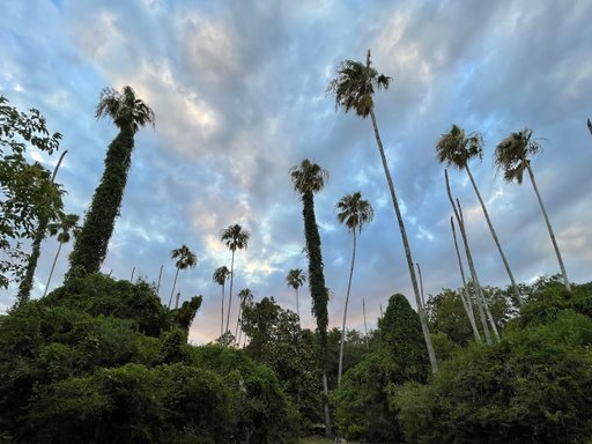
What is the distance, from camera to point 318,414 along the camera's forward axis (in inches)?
1101

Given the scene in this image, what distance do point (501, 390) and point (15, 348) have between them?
565 inches

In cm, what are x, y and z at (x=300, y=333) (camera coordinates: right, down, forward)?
(33, 926, 3273)

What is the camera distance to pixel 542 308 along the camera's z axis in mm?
18956

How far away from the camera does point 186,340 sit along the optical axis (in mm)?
16276

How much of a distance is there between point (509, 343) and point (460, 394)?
2.55 metres

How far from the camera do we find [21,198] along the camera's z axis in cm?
361

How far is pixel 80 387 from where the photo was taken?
30.2ft

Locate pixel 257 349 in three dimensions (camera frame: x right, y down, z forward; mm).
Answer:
(-4181, 13751, 42393)

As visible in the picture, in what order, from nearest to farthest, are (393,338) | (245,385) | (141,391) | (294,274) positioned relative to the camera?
(141,391) < (245,385) < (393,338) < (294,274)

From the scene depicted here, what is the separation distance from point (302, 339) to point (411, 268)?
622 inches

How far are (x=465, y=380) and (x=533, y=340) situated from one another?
272 centimetres

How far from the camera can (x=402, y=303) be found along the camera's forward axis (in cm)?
2568

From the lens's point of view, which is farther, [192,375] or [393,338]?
[393,338]

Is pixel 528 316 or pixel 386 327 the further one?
pixel 386 327

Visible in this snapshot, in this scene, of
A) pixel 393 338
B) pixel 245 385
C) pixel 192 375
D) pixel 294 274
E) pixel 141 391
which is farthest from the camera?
pixel 294 274

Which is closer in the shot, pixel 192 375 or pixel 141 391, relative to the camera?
pixel 141 391

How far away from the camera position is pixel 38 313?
12024 millimetres

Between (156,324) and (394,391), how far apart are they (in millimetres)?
13298

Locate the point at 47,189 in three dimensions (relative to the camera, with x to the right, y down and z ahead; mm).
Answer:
(-2437, -324, 3842)

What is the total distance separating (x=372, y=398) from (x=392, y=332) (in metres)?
4.07

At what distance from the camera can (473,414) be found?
12381 mm

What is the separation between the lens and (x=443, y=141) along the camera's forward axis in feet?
83.1
